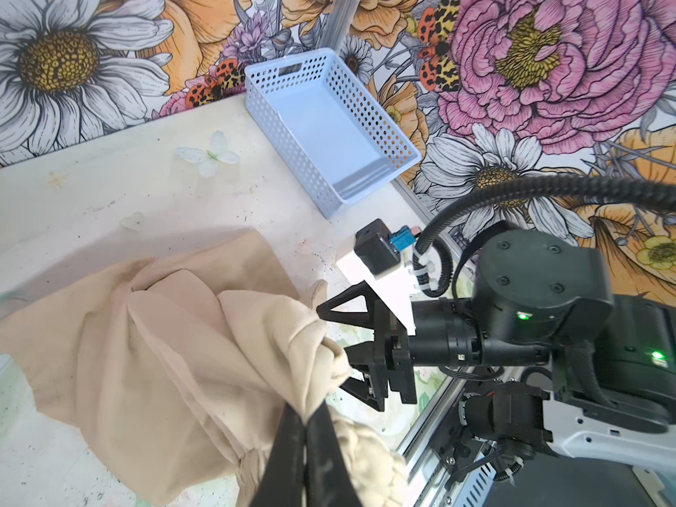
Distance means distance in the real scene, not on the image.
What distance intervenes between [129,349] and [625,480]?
0.916m

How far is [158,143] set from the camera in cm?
50.0

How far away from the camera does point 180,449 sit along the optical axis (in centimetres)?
33.1

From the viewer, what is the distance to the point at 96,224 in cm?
41.2

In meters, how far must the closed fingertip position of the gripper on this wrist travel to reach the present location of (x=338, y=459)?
0.030

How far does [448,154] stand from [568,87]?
22.2 centimetres

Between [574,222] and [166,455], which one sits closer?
[166,455]

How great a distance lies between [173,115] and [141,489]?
0.572m

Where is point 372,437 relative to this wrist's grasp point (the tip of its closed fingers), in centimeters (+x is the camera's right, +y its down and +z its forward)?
(2.5, 2.0, 2.2)

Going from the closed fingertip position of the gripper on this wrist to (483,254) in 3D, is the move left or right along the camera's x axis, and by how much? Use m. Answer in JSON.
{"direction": "right", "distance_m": 0.112}

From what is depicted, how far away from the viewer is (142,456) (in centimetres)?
31.8

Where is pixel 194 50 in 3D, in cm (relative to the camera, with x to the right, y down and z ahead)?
(-26.4, -34.7, 48.5)

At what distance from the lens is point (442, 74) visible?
604 millimetres

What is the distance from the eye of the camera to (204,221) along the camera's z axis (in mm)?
483

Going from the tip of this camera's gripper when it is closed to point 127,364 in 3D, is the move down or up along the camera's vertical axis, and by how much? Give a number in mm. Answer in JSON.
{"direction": "down", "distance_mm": 76}

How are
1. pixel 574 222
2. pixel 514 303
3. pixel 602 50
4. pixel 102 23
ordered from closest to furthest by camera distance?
1. pixel 514 303
2. pixel 102 23
3. pixel 602 50
4. pixel 574 222

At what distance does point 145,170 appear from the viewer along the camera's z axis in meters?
0.474

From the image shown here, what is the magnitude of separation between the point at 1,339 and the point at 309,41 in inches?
30.38

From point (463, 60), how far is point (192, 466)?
0.756 m

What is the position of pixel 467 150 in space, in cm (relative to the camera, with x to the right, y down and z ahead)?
(27.7, -21.0, 64.7)

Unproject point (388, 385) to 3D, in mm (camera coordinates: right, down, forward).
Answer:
(43, 109, 263)

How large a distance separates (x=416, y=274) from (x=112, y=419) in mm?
369

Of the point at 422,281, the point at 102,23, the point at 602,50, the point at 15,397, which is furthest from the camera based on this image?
the point at 602,50

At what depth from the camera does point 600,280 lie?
0.189 m

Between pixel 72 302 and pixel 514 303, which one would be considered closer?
pixel 514 303

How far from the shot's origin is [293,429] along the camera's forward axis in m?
0.075

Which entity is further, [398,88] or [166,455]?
[398,88]
